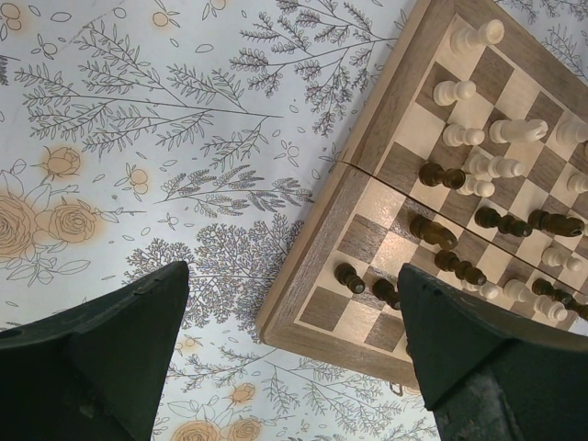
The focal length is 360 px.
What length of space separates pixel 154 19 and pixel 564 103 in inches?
12.05

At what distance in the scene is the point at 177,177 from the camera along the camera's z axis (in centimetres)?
24.2

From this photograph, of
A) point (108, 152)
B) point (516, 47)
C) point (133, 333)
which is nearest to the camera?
point (133, 333)

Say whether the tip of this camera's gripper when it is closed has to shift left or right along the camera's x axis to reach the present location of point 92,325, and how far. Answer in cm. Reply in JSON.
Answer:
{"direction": "left", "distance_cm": 4.4}

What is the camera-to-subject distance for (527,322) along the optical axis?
8.6cm

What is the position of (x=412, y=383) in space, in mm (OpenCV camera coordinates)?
(103, 140, 313)

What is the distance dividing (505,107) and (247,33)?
0.20m

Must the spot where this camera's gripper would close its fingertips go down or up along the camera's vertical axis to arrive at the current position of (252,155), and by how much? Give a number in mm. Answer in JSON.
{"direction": "up", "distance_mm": 67}

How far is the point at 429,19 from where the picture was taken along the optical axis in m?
0.23

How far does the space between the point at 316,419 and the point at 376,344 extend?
0.10 m

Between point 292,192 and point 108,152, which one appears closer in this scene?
point 108,152

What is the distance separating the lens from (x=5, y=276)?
229 mm

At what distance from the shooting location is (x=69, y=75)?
0.693 ft

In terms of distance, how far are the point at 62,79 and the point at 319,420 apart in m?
0.33

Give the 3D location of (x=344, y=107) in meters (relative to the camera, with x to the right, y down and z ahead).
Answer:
(0.035, -0.085, 0.260)

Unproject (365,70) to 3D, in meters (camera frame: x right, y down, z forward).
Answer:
(0.050, -0.111, 0.257)

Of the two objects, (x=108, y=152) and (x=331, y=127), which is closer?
(x=108, y=152)

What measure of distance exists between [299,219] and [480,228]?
0.485 ft

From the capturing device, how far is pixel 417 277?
4.93 inches

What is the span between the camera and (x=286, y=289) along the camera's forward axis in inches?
10.14

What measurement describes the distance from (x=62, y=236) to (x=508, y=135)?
314 millimetres

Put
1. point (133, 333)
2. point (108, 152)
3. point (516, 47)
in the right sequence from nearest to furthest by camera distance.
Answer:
point (133, 333) → point (108, 152) → point (516, 47)

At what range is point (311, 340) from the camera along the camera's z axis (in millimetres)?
273

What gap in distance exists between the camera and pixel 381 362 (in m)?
0.30

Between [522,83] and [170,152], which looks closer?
[170,152]

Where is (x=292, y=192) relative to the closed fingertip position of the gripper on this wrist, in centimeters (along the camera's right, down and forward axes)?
(0.0, -4.3, 11.7)

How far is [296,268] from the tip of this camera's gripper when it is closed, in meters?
0.11
